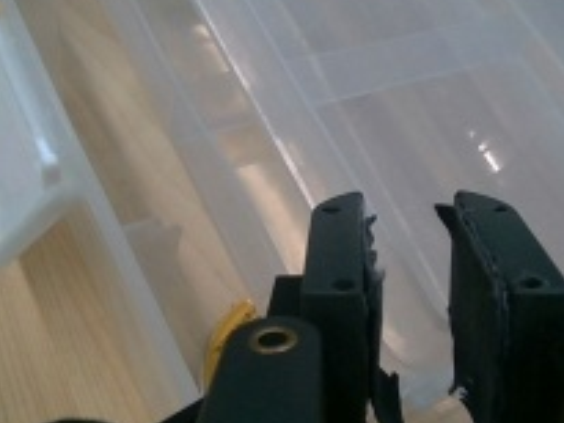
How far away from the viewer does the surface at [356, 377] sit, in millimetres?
The camera is 77 mm from the surface at [356, 377].
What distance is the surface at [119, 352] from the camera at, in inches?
The surface at [119, 352] sits about 10.1 in away.
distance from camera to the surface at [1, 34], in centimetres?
20.4 cm, roughly.
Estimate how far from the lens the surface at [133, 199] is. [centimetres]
That's 29.5 cm.
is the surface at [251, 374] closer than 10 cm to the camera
Yes.
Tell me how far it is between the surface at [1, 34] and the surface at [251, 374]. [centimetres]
I get 17.9 cm.
